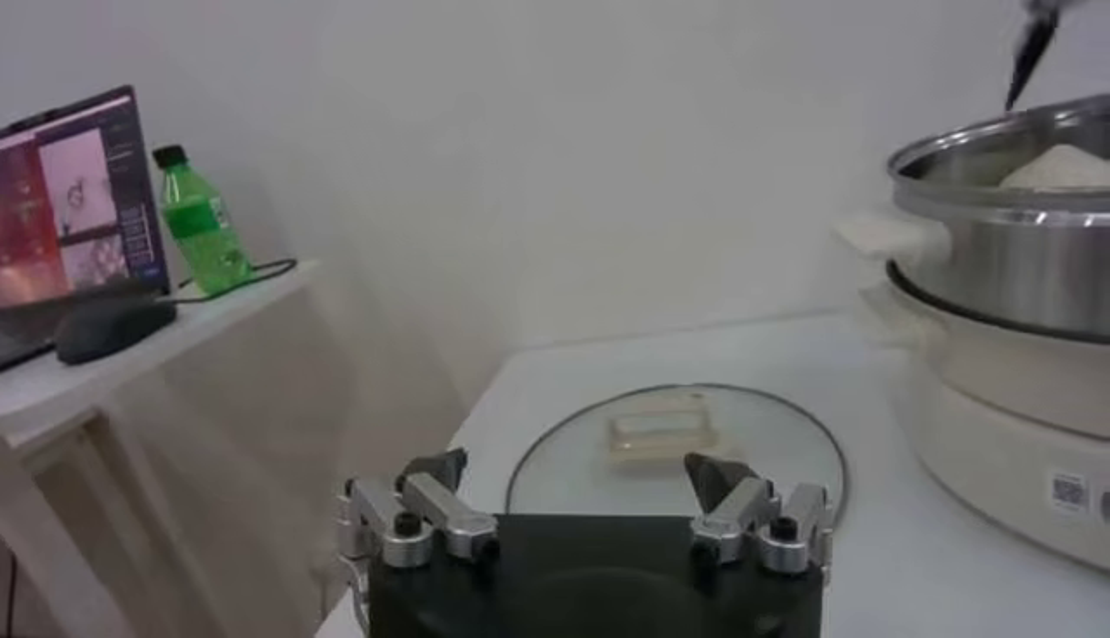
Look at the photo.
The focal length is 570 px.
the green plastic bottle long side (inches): 6.4
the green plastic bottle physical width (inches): 2.5
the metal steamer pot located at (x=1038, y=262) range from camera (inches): 10.9
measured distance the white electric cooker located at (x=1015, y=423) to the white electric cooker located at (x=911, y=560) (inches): 4.2
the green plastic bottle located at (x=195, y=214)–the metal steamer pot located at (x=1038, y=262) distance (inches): 28.8
